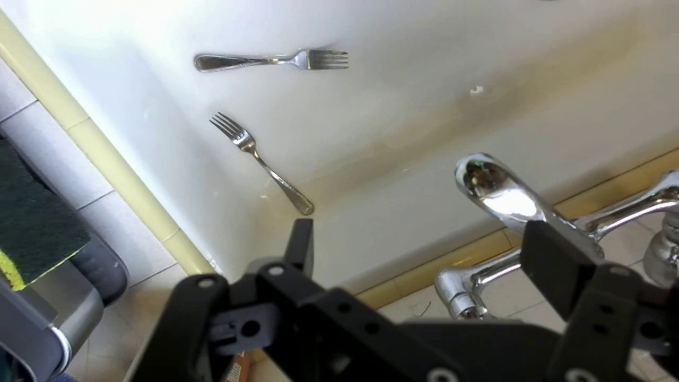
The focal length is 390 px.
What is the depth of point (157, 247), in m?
0.456
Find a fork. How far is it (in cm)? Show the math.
Position in the image: (225, 123)
Opposite edges: (216, 114), (312, 211)
Apparent size = sqrt((312 - 216)^2 + (211 - 114)^2) = 136 px
Physical size ≈ 20.9 cm
Distance = focal length * physical size / apparent size = 390 * 20.9 / 136 = 59.9 cm
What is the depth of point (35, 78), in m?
0.379
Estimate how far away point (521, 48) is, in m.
0.546
